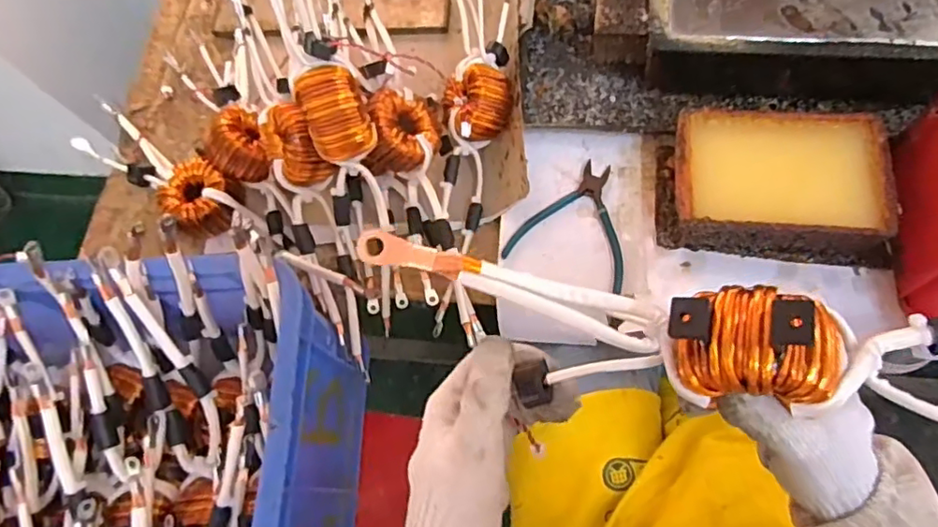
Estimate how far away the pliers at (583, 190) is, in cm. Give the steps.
Opposite edges: (610, 166), (610, 290)
Actual span across the line of sight ≈ 13.3 cm
Apparent span = 290 - 166 = 124 px
Focal length ≈ 590 px
Distance = focal length × actual span / apparent span = 590 × 13.3 / 124 = 63.3 cm
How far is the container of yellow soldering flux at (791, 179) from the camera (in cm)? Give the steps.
Opposite edges: (656, 188), (899, 208)
Actual span across the line of sight ≈ 24.9 cm
Apparent span = √((899 - 656)² + (208 - 188)²) = 244 px
Distance = focal length × actual span / apparent span = 590 × 24.9 / 244 = 60.2 cm
